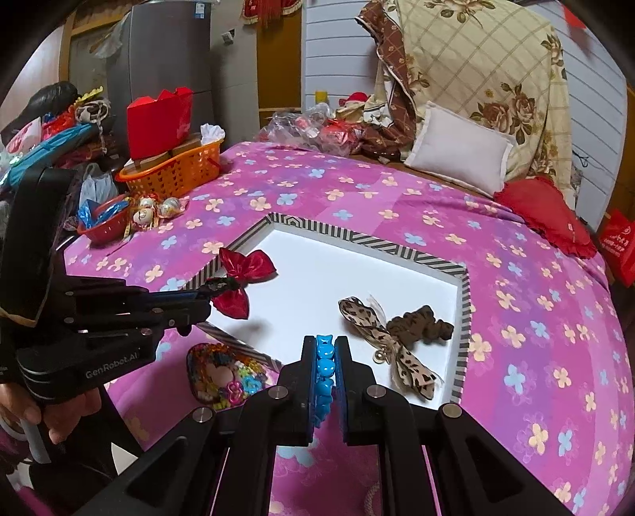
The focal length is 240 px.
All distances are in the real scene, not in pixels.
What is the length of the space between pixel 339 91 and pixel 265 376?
1341mm

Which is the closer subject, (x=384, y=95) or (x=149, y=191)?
(x=149, y=191)

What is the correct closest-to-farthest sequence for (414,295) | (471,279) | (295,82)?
1. (414,295)
2. (471,279)
3. (295,82)

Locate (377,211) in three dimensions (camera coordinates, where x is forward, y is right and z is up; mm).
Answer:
(490, 121, 148)

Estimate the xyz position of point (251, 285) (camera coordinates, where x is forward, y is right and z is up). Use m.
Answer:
(0.326, -0.094, -0.004)

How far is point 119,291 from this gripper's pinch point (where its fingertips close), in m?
0.148

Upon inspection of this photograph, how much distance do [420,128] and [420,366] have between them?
1.036m

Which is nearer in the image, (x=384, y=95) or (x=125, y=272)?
(x=125, y=272)

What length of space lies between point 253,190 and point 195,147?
0.232 m

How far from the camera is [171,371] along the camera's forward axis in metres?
0.230

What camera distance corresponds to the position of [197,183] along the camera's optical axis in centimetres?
60.3

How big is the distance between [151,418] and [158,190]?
538mm

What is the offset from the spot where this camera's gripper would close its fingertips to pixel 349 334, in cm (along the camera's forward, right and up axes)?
(14.4, 3.3, -2.3)

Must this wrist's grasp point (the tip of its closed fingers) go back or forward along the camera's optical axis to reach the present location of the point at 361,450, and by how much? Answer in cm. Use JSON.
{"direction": "forward", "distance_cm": 5.3}

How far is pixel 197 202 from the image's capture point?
1.676ft

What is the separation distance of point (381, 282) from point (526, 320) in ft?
0.830

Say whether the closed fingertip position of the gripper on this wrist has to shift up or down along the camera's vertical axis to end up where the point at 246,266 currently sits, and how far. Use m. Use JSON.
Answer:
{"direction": "up", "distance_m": 0.058}

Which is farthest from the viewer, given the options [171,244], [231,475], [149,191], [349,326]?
[149,191]

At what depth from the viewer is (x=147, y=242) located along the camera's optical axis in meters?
0.413

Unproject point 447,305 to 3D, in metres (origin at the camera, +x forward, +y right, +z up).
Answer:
(0.304, 0.175, -0.032)

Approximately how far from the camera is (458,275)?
1.037 feet

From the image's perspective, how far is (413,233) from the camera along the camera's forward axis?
433 millimetres

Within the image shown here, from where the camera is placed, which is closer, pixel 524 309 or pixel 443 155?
pixel 524 309

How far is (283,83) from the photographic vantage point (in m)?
1.076

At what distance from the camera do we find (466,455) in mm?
42

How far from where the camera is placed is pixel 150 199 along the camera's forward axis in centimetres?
46.1

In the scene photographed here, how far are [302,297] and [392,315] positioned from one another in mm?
116
